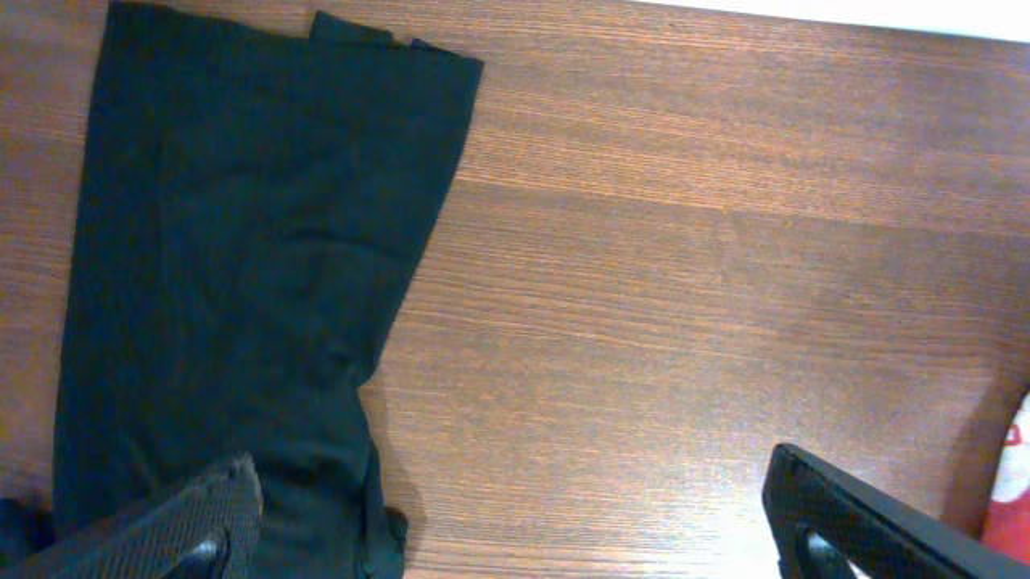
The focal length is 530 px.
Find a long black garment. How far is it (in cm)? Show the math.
Location: (274, 142)
Edges: (73, 260), (394, 312)
Size in the image = √((394 - 73)² + (312 - 260)²) = 325 px
Physical size ≈ 22.3 cm
Depth = focal length · physical size / size in the image = 530 · 22.3 / 325 = 36.4 cm
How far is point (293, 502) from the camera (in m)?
0.337
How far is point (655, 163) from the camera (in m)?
0.376
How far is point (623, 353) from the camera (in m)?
0.365
